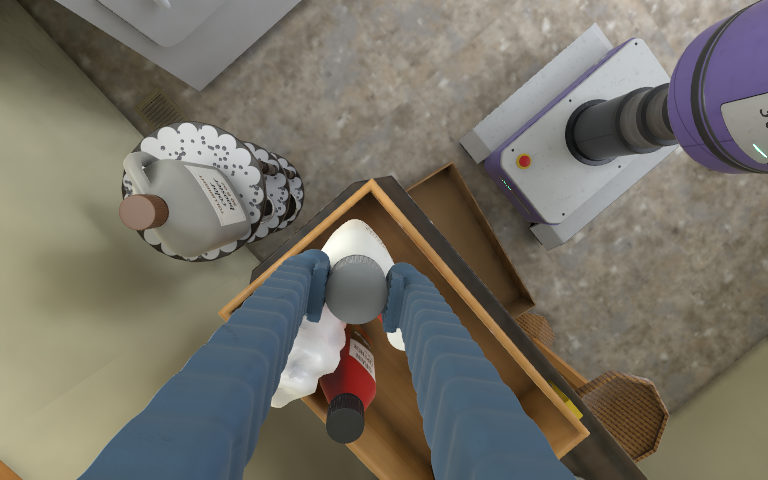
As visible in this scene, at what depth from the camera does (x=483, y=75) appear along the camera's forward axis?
55.55 inches

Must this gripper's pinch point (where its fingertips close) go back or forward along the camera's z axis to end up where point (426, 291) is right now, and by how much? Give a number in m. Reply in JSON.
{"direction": "back", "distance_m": 0.043}

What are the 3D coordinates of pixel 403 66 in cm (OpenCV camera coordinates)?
(6.8, -60.4, 139.2)

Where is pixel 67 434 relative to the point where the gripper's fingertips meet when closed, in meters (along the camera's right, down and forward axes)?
(-0.343, 0.187, 0.160)

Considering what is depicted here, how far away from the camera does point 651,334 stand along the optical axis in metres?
1.564

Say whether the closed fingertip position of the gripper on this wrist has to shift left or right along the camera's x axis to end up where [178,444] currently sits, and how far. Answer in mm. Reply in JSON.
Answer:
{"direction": "left", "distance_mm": 19}

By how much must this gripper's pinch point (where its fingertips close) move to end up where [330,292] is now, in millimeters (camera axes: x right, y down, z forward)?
(-15, -1, -28)

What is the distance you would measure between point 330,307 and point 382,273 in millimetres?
43

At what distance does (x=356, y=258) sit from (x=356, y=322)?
0.146ft

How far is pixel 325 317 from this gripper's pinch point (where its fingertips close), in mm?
197

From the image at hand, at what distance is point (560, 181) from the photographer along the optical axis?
122.9cm

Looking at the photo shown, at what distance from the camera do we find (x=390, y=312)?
27.0cm

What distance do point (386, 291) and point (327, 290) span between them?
0.040 meters

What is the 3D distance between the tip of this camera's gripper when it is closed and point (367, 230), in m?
0.104

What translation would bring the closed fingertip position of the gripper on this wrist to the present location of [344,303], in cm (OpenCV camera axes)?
(-0.6, 0.6, -2.7)

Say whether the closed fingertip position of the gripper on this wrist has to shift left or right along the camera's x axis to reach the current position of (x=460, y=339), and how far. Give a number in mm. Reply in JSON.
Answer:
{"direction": "right", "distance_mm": 54}

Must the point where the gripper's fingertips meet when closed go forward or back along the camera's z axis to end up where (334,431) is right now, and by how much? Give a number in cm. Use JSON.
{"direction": "forward", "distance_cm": 15.5}

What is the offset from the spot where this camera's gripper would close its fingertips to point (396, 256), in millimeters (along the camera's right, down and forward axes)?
(43, -8, 411)

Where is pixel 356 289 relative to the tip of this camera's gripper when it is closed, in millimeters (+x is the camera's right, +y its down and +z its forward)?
(2, -3, -27)

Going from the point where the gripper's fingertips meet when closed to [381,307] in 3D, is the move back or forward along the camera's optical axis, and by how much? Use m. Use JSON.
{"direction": "back", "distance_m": 0.025}
